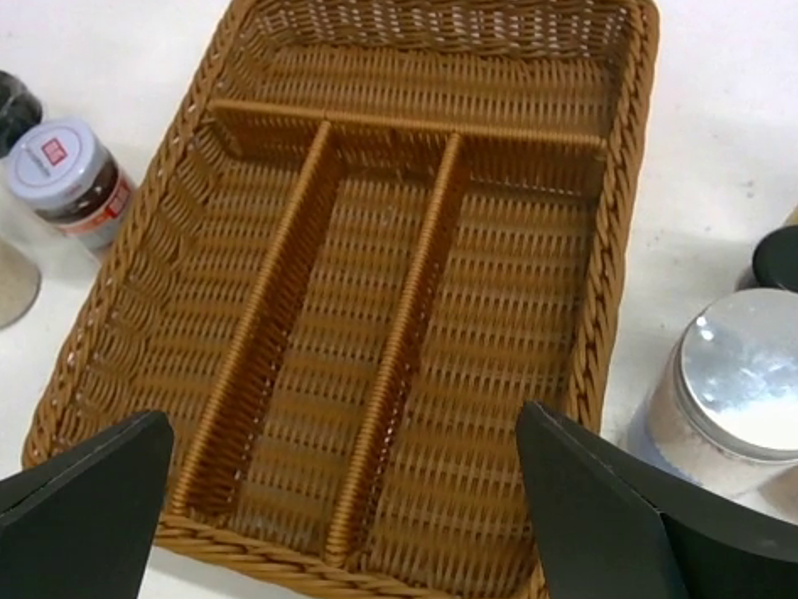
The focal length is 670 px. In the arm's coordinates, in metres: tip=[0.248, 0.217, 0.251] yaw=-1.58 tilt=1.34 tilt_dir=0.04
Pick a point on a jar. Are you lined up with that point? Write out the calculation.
Jar: at (760, 388)
Going straight down, the gripper lands at: (445, 561)
Gap right in the image: about 0.119 m
Gap up in the image: about 0.029 m
Image right, in the arm's axes = (cos(yaw), sin(yaw)) = (cos(-1.58), sin(-1.58)) = (-0.009, -1.000)
Image up, in the arm's axes = (-sin(yaw), cos(yaw)) = (1.000, -0.009)
Move = gap right * image right + gap up * image up = 0.119 * (-0.009, -1.000) + 0.029 * (1.000, -0.009) = (0.028, -0.119) m
Target = tip + move = (0.248, 0.217) + (0.028, -0.119) = (0.276, 0.098) m
Distance to move = sqrt(0.028^2 + (-0.119)^2) = 0.122 m
Lined up (within 0.02 m)? 0.122 >= 0.02, so no
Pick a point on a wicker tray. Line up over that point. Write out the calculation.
Wicker tray: at (366, 255)
Going straight down, the gripper lands at: (445, 561)
Gap right in the image: about -0.037 m
Gap up in the image: about 0.190 m
Image right, in the arm's axes = (cos(yaw), sin(yaw)) = (cos(-1.58), sin(-1.58)) = (-0.009, -1.000)
Image up, in the arm's axes = (-sin(yaw), cos(yaw)) = (1.000, -0.009)
Move = gap right * image right + gap up * image up = -0.037 * (-0.009, -1.000) + 0.190 * (1.000, -0.009) = (0.190, 0.035) m
Target = tip + move = (0.248, 0.217) + (0.190, 0.035) = (0.438, 0.252) m
Distance to move = sqrt(0.190^2 + 0.035^2) = 0.193 m
Lined up to begin with (within 0.02 m)? 0.193 >= 0.02, so no
